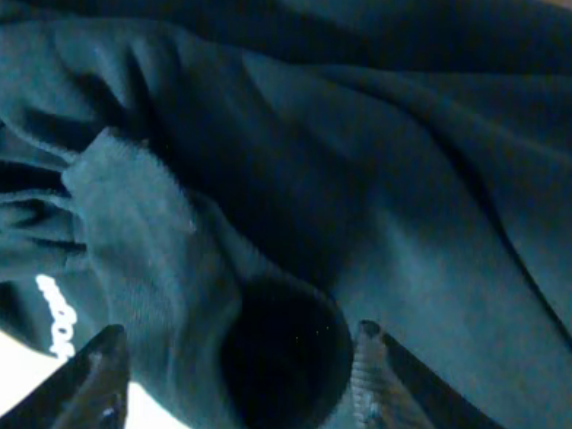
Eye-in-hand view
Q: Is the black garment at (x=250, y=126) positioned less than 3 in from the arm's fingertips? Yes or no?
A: Yes
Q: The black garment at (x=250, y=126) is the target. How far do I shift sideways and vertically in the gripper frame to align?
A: Right: 0.1 in and up: 1.3 in
